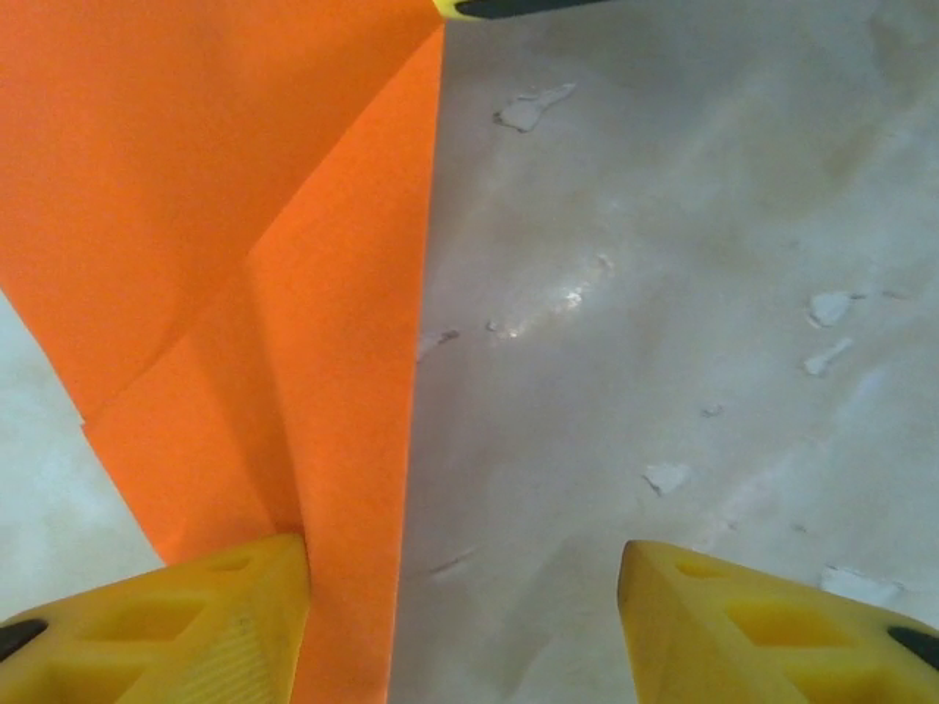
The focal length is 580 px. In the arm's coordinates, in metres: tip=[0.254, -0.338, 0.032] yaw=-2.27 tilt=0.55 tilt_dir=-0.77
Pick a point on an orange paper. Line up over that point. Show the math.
Orange paper: pixel (216, 172)
Spot straight below the gripper: (460, 542)
Error right in the image: about -0.049 m
Error up in the image: about 0.072 m
Image right, in the arm's axes = (cos(yaw), sin(yaw)) = (cos(-2.27), sin(-2.27)) = (-0.644, -0.765)
Image up, in the arm's axes = (-sin(yaw), cos(yaw)) = (0.765, -0.644)
Move = error right * image right + error up * image up = -0.049 * (-0.644, -0.765) + 0.072 * (0.765, -0.644) = (0.087, -0.009) m
Goal = tip + move = (0.254, -0.338) + (0.087, -0.009) = (0.341, -0.347) m
Length of the move = sqrt(0.087^2 + (-0.009)^2) = 0.087 m
Already lined up (within 0.02 m)? 0.087 >= 0.02, so no
